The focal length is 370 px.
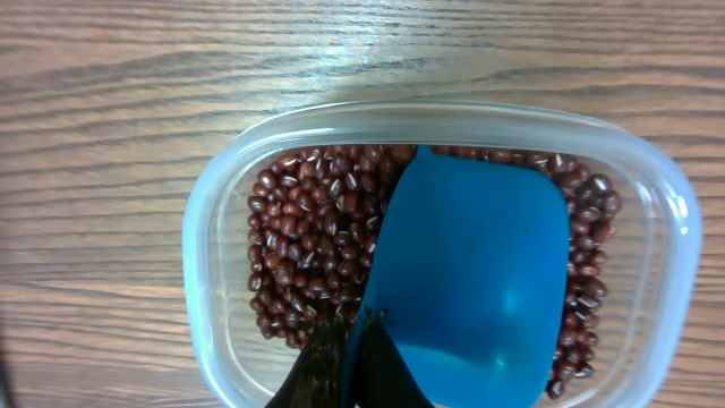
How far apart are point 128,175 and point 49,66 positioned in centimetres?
5.9

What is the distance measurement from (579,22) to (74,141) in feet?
0.791

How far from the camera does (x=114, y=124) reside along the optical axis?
0.174 metres

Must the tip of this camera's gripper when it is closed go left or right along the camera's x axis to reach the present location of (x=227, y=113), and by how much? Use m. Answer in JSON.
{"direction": "left", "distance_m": 0.062}

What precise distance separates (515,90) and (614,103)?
47 mm

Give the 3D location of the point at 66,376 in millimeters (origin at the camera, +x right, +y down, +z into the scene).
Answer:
(-172, 102, 213)

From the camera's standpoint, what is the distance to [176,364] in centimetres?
20.9

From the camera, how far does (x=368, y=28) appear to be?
16.2 cm

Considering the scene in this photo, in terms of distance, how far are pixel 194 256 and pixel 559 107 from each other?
0.545 ft

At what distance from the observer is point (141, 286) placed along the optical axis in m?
0.197

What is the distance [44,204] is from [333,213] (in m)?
0.159

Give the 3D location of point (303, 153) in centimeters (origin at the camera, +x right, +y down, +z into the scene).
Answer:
(-2.1, -1.8, 13.6)

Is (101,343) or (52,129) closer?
(52,129)

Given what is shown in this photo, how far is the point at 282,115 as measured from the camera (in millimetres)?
172

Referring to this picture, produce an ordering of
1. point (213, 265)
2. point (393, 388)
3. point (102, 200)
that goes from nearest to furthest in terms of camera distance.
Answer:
point (393, 388) < point (213, 265) < point (102, 200)

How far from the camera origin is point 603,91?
0.167 meters

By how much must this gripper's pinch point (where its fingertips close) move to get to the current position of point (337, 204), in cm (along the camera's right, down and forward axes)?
(-0.8, -3.4, 4.0)

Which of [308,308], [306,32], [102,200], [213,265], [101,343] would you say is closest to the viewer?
[213,265]

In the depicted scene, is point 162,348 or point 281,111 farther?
point 162,348

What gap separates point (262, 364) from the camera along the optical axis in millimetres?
206

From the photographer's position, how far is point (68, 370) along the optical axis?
0.211m

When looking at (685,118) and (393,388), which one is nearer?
(393,388)

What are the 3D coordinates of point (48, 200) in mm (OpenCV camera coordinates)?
(-158, -1, 185)

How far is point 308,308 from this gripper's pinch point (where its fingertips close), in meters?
0.051

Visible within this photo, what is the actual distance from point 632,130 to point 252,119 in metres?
0.179

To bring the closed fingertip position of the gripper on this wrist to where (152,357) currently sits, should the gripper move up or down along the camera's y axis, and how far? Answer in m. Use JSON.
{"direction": "down", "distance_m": 0.054}

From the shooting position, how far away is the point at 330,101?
17.0 centimetres
